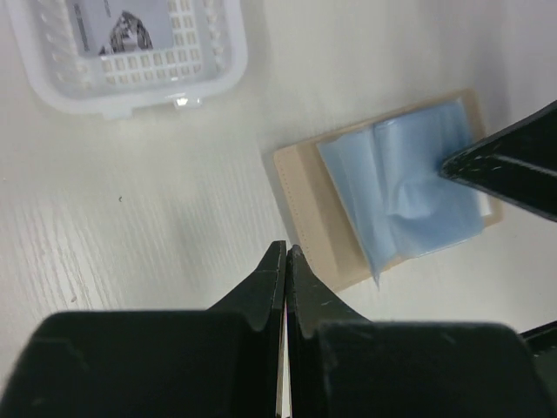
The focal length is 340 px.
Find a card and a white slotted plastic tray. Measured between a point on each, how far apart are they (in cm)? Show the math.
Card: pixel (109, 26), depth ~ 19.7 cm
White slotted plastic tray: pixel (205, 61), depth ~ 21.1 cm
Difference across the image ~ 5.6 cm
Depth difference = 21.1 - 19.7 = 1.4 cm
Straight-line distance = sqrt(difference across the image**2 + depth difference**2) = sqrt(5.6**2 + 1.4**2) = 5.8 cm
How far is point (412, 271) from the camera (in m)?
0.254
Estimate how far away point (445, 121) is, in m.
0.243
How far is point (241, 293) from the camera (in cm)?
9.0
